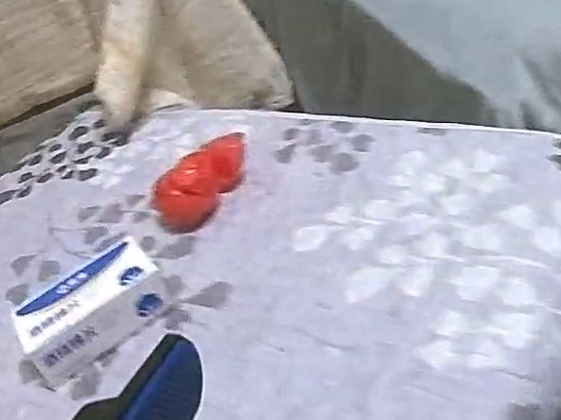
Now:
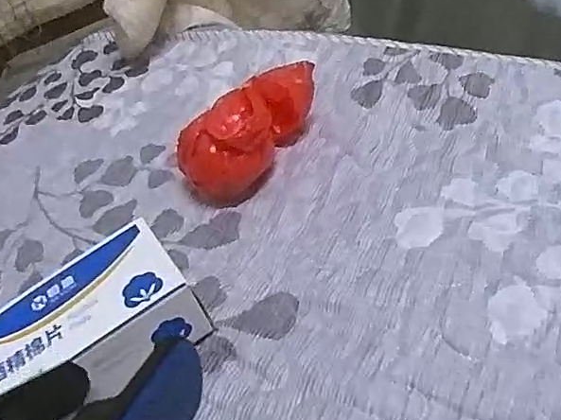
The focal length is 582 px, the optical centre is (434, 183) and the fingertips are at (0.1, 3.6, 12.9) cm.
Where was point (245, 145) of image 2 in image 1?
[197, 189]
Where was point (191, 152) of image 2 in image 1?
[161, 195]
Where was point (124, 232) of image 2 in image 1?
[118, 246]
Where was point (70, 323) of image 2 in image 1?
[84, 297]
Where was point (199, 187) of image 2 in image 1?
[167, 219]
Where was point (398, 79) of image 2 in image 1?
[307, 142]
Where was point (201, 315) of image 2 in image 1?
[168, 295]
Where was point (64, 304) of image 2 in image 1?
[80, 288]
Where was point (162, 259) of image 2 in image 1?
[144, 260]
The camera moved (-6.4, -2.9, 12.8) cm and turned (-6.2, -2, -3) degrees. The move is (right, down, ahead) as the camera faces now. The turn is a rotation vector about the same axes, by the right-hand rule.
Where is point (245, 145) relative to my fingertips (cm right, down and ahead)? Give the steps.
Match in image 1: (197, 189)
Lens distortion: noticeable, but triangulation still works here
Corrected for the turn = (197, 189) rotated by (6.2, 2, 3) degrees = (221, 114)
Disparity in y = 114 − 145 = -31 px
Pixels from centre = 114 − 183 = -69 px
Depth = (focal length × move down − pixels from centre × move ahead) / disparity = (582 × (-2.9) − (-69) × 12.8) / (-31) = (-1687.8 − (-883.2)) / (-31) = -804.6 / (-31) = 26.0 cm
Right of the camera ≈ -8.8 cm
Down from the camera ≈ -1.7 cm
From the fingertips = (right, down, depth) − fingertips = (-8.8, -1.7, 26.0) − (0.1, 3.6, 12.9) = (-8.9, -5.3, 13.1) cm
Would closing now pinch that exact spot? no
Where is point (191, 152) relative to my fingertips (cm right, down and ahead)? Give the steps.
Match in image 1: (161, 195)
Lens distortion: noticeable, but triangulation still works here
Corrected for the turn = (161, 195) rotated by (6.2, 2, 3) degrees = (186, 119)
Disparity in y = 119 − 152 = -33 px
Pixels from centre = 119 − 183 = -64 px
Depth = (focal length × move down − pixels from centre × move ahead) / disparity = (582 × (-2.9) − (-64) × 12.8) / (-33) = (-1687.8 − (-819.2)) / (-33) = -868.6 / (-33) = 26.3 cm
Right of the camera ≈ -11.7 cm
Down from the camera ≈ -1.5 cm
From the fingertips = (right, down, depth) − fingertips = (-11.7, -1.5, 26.3) − (0.1, 3.6, 12.9) = (-11.8, -5.1, 13.4) cm
Would closing now pinch that exact spot? no
